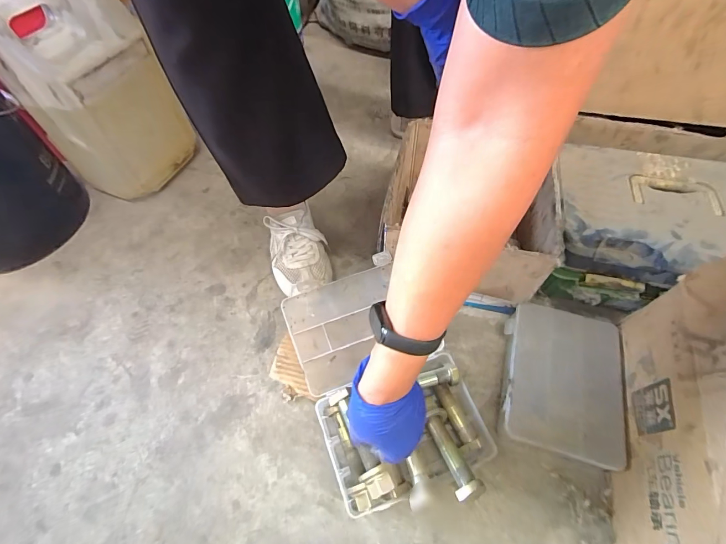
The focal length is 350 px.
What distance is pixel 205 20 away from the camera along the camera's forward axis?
321 millimetres

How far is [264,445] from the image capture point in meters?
0.509

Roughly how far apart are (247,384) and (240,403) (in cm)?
2.9

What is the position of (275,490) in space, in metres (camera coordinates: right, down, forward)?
(-0.119, 0.298, 0.478)

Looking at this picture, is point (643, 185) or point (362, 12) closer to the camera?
point (643, 185)

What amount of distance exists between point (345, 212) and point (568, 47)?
595mm

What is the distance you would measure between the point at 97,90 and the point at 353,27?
0.737 metres

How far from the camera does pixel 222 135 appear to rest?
42.4cm

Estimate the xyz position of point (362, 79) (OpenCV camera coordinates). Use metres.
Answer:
(-0.001, -0.564, 1.028)

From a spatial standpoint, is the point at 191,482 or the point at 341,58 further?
the point at 341,58

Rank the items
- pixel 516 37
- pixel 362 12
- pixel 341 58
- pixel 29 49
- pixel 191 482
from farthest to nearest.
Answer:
pixel 341 58, pixel 362 12, pixel 29 49, pixel 191 482, pixel 516 37

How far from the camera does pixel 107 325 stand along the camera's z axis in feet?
2.018

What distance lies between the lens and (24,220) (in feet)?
2.084

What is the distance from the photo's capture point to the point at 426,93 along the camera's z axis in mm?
671

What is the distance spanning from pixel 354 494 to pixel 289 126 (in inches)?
18.69

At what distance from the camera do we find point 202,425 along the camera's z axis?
523 mm

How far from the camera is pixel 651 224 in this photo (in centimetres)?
50.5

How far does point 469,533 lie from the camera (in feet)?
1.470

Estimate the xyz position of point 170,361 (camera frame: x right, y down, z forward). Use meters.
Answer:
(-0.317, 0.147, 0.579)

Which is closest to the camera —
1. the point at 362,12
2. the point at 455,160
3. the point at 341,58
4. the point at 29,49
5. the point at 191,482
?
the point at 455,160

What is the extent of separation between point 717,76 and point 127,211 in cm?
107.2

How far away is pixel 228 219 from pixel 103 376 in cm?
35.6

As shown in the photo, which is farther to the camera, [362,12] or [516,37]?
[362,12]
